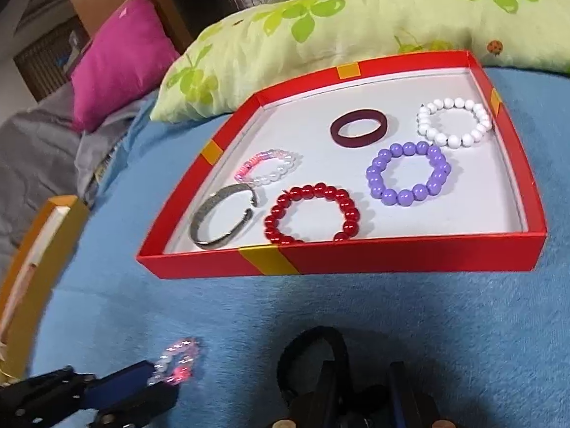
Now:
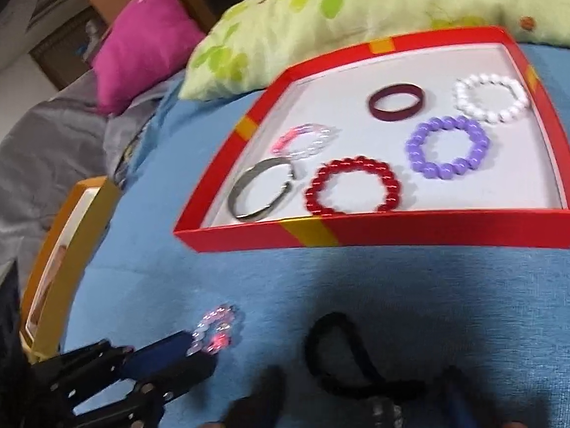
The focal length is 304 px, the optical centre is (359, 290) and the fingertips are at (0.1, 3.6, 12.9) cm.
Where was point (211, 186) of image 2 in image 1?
[174, 211]
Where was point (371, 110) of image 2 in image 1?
[334, 136]
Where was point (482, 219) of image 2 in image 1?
[440, 245]
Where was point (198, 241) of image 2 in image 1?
[161, 267]
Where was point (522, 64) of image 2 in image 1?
[487, 88]
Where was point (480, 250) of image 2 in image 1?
[440, 276]
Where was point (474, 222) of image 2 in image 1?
[432, 248]
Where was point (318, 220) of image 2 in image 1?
[276, 248]
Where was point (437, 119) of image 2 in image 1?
[399, 145]
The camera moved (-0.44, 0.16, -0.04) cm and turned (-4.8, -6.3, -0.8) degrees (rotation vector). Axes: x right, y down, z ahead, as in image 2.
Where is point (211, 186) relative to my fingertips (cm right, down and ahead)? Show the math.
In image 1: (174, 211)
Lens distortion: too large to triangulate
Depth by eye: about 23.5 cm
Right of the camera: about -13.2 cm
Down from the camera: about -9.3 cm
Offset = (right, down, depth) - fingertips = (-13.2, -9.3, 23.5) - (0.1, 3.6, 12.9) = (-13.3, -12.9, 10.6) cm
Between the fingers? no
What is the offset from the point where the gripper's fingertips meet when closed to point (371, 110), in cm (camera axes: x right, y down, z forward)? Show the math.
In image 1: (334, 136)
Lens distortion: too large to triangulate
Depth by eye: about 21.3 cm
Right of the camera: about 1.0 cm
Down from the camera: about -14.5 cm
Offset = (right, down, depth) - fingertips = (1.0, -14.5, 21.3) - (0.1, 3.6, 12.9) = (0.9, -18.1, 8.4) cm
Between the fingers? no
